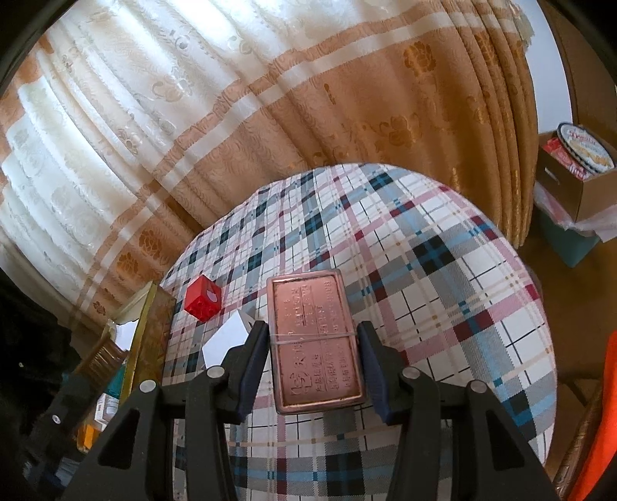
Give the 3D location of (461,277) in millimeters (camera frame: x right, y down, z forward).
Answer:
(84, 7, 113)

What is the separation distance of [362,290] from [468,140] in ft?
1.669

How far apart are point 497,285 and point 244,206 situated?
1.239 ft

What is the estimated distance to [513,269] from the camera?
0.309ft

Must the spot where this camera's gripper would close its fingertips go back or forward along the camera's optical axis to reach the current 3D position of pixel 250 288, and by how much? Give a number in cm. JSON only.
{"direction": "forward", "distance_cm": 10.9}

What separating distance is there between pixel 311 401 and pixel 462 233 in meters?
0.130

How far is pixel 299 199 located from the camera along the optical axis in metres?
0.286

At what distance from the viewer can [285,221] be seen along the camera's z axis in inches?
10.96

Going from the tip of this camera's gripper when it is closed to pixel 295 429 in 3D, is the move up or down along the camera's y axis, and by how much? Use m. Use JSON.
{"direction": "down", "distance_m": 0.061}

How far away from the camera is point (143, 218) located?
0.513 metres

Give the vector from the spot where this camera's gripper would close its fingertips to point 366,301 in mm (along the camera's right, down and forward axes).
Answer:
(34, -14, 17)

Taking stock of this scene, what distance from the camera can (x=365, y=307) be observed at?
0.474ft

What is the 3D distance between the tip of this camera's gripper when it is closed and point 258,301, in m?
0.101

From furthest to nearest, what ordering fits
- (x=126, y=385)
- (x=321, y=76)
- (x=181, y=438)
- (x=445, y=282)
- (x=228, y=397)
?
1. (x=321, y=76)
2. (x=126, y=385)
3. (x=181, y=438)
4. (x=445, y=282)
5. (x=228, y=397)

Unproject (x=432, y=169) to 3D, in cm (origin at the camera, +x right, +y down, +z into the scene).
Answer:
(29.3, -23.1, 48.2)

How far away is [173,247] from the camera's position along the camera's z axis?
579 millimetres

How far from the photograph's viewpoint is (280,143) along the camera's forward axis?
1.173 feet

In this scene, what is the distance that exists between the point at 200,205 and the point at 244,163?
5.76 inches

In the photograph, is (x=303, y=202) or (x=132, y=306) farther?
(x=132, y=306)

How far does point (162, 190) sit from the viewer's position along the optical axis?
1.459 ft

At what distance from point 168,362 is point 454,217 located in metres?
0.336

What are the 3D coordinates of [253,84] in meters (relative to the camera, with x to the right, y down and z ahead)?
(-0.100, -0.313, 0.312)

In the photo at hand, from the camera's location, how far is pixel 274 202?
324 millimetres

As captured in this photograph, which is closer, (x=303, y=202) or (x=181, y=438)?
(x=181, y=438)

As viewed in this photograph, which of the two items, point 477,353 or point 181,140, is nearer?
point 477,353

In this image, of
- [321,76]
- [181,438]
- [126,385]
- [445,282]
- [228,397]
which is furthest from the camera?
[321,76]
